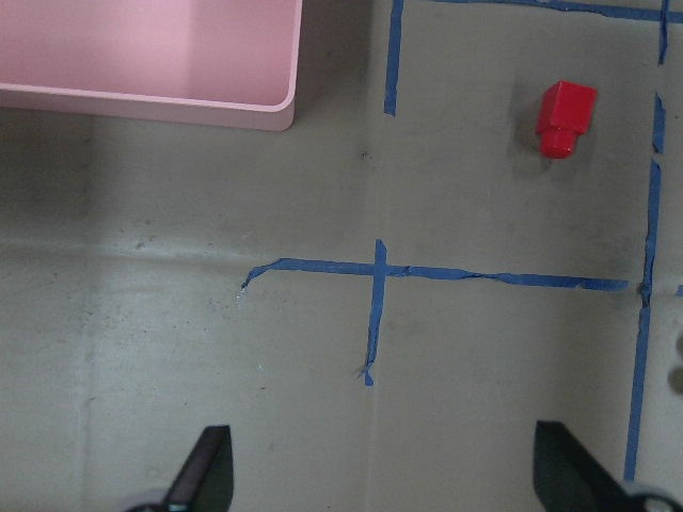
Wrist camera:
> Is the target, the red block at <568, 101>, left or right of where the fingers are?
Right
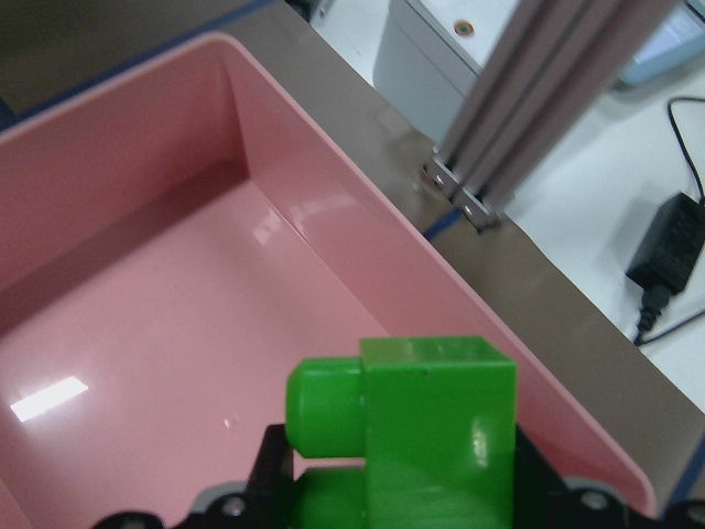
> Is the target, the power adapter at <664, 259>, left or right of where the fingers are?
Right
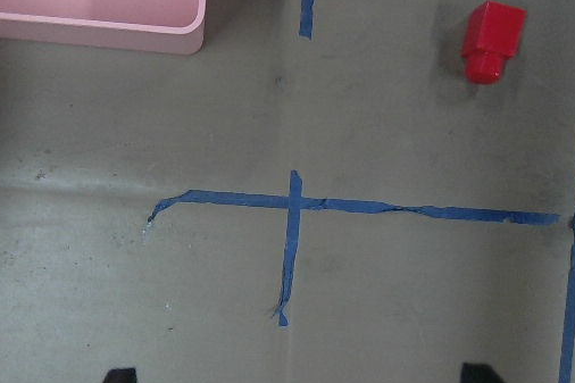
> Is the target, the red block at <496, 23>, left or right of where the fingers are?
Right
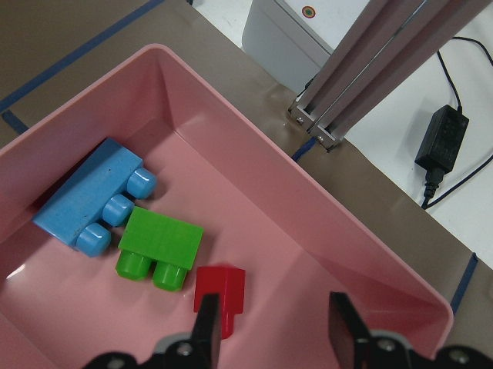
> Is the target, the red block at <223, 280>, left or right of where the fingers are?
Left
